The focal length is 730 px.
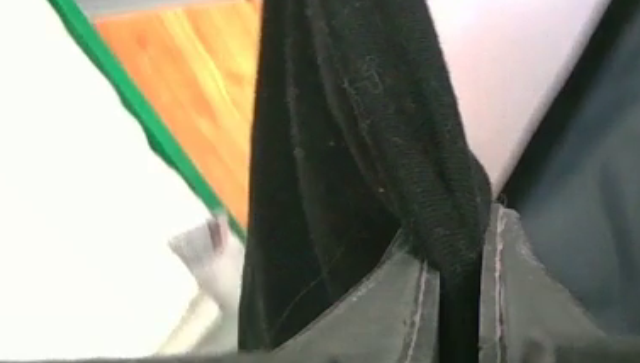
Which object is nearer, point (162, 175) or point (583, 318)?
point (583, 318)

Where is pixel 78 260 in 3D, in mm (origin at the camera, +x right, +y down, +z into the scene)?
(-140, 46, 474)

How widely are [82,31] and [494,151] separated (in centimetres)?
34.1

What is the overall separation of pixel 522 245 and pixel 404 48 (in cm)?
3.9

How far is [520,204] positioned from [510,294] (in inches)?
15.22

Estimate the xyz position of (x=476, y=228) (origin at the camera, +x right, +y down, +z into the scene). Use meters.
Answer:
(0.027, 0.008, 0.122)

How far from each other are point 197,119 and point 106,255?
0.690ft

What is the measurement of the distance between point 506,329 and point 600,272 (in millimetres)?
402

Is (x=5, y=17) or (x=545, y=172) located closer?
(x=545, y=172)

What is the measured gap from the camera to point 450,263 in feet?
0.354

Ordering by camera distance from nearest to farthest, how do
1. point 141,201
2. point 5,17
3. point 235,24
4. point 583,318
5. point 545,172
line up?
point 583,318 → point 545,172 → point 141,201 → point 5,17 → point 235,24

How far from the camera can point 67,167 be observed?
1.707 feet

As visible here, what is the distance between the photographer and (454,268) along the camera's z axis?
0.349ft

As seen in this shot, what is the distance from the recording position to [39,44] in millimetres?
574

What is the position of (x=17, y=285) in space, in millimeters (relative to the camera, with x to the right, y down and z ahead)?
(-167, 58, 456)

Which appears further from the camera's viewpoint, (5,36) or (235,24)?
(235,24)

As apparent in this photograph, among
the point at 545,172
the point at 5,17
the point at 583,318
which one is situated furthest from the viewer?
the point at 5,17

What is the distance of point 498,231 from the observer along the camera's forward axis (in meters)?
0.121

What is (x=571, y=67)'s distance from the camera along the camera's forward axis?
0.387 m

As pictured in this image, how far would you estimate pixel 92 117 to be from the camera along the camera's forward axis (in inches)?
21.61

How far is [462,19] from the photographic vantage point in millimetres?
590

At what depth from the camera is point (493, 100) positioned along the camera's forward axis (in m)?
0.587

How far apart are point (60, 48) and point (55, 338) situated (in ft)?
0.769
